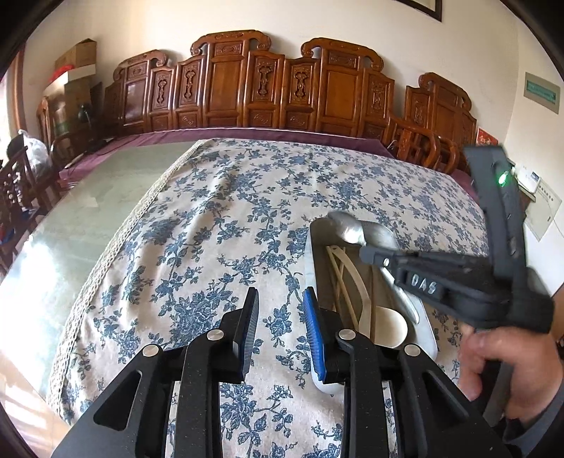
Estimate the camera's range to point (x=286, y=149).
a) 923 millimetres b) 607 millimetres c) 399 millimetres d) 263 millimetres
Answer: b
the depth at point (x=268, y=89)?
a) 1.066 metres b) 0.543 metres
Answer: a
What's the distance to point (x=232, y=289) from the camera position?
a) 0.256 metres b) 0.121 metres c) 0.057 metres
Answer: a
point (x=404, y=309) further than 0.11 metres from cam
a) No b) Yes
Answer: b
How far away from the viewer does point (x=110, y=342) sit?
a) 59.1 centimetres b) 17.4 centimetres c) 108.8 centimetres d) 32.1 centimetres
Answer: b
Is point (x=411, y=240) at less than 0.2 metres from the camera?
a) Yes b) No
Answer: b
